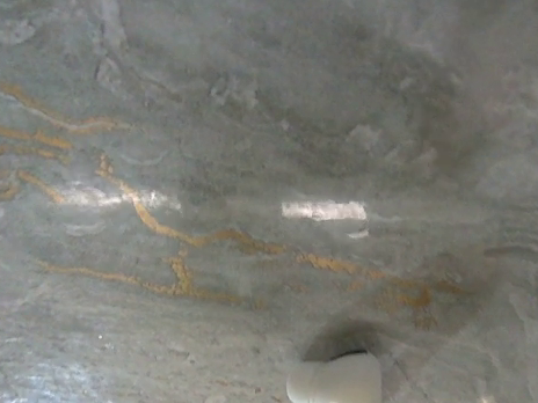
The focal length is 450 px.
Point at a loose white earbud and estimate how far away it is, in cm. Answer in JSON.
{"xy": [336, 390], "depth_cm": 10.4}
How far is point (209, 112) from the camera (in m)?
0.076
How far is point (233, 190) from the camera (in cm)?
8.4
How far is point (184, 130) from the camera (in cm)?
7.7
